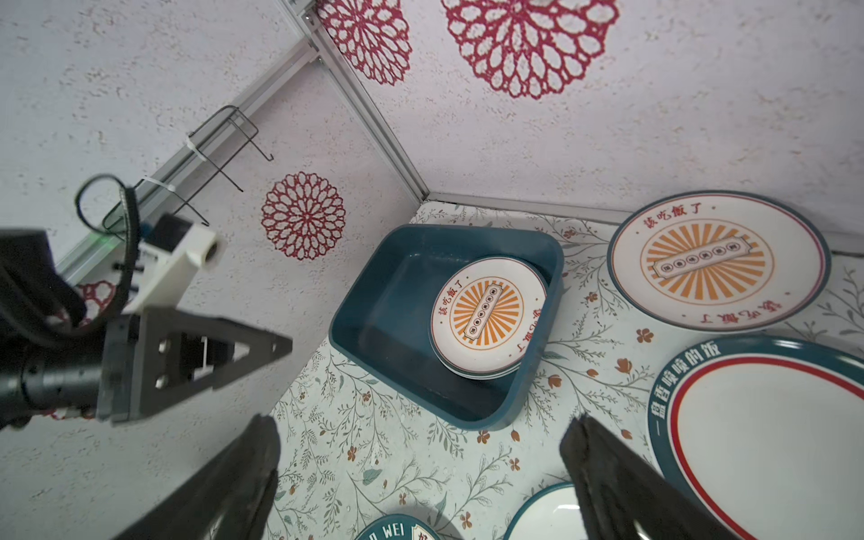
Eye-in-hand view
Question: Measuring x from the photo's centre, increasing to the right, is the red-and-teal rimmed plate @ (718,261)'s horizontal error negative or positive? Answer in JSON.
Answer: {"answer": "positive"}

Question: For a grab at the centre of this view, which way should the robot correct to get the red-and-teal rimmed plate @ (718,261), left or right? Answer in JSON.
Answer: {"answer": "right"}

